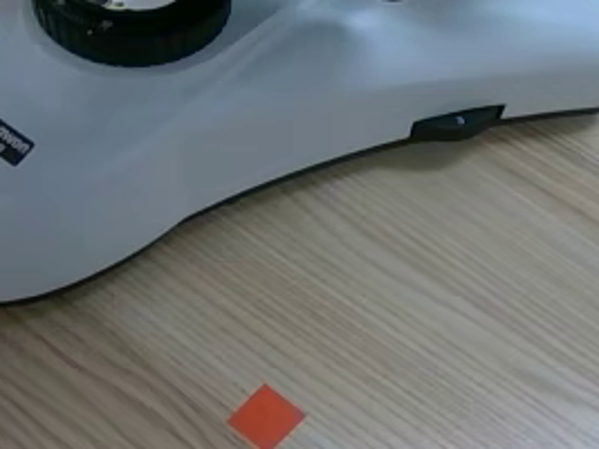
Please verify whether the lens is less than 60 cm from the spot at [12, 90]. yes
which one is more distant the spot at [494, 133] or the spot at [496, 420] Probably the spot at [494, 133].
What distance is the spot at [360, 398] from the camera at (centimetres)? The camera is 30.8 cm from the spot at [360, 398].
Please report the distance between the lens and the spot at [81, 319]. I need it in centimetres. The depth is 31.9 cm.
